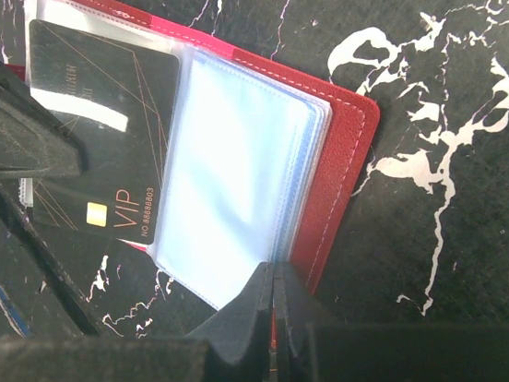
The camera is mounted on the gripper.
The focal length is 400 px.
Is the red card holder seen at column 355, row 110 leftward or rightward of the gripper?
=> right
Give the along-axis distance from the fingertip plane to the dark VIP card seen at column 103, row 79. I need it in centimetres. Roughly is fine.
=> 6cm
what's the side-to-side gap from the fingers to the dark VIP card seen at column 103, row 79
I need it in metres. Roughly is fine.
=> 0.07m to the left
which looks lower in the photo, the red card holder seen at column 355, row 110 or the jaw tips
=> the jaw tips
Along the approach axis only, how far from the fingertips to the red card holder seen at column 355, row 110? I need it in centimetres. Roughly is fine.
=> 2cm
